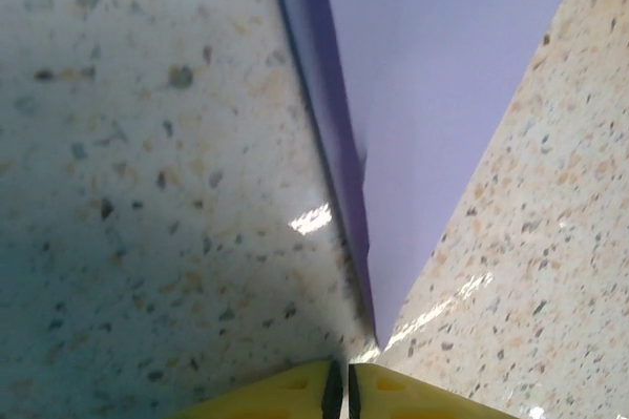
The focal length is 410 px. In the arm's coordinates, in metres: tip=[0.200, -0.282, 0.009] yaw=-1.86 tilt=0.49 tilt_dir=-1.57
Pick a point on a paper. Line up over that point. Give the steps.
Paper: pixel (412, 85)
Going straight down, the gripper lands at: (341, 382)
Gap right in the picture ≈ 0.017 m
Gap up in the picture ≈ 0.063 m
Picture right, in the arm's axes = (cos(yaw), sin(yaw)) = (cos(-1.86), sin(-1.86)) = (-0.285, -0.958)
Picture up, in the arm's axes = (-sin(yaw), cos(yaw)) = (0.958, -0.285)
Move = gap right * picture right + gap up * picture up = 0.017 * (-0.285, -0.958) + 0.063 * (0.958, -0.285) = (0.056, -0.034) m
Target = tip + move = (0.200, -0.282) + (0.056, -0.034) = (0.256, -0.316) m
Length of the move = sqrt(0.056^2 + (-0.034)^2) = 0.066 m
Lined up before the move (within 0.02 m)? 0.066 >= 0.02, so no
